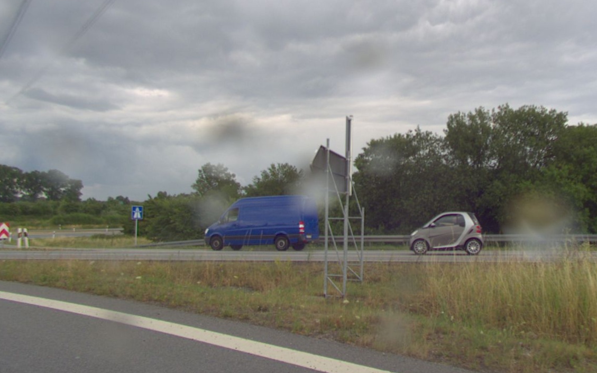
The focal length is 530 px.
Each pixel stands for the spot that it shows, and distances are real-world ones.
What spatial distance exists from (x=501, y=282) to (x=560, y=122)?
30106mm

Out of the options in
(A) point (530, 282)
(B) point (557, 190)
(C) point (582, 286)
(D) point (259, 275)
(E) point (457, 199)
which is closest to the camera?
(C) point (582, 286)

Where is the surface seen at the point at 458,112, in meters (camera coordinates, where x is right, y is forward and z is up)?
(11.79, 37.82, 5.30)

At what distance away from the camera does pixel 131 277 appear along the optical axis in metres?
12.0

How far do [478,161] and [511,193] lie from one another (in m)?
4.24

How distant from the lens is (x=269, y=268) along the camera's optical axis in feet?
41.7

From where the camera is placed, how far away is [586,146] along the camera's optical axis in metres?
35.0

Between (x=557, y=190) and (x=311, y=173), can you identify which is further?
(x=557, y=190)

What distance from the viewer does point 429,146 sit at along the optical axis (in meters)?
39.9

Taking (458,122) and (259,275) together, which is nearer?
(259,275)

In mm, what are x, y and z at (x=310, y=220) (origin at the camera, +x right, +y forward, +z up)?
(622, 24672, -1521)

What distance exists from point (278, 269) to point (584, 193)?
86.4ft

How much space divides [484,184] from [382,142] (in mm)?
9583

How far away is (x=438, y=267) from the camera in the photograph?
1165 centimetres

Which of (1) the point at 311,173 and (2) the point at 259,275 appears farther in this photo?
(2) the point at 259,275

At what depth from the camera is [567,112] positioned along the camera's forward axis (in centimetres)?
3523

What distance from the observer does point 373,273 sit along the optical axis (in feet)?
38.3

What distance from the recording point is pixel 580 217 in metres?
31.6

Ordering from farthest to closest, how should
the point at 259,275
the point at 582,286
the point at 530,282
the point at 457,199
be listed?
the point at 457,199 > the point at 259,275 > the point at 530,282 > the point at 582,286

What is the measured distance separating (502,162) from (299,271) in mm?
28409

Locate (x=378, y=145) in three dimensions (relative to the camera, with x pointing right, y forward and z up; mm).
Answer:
(6482, 41876, 3193)

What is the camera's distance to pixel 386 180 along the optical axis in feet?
123

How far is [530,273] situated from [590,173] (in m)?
29.2
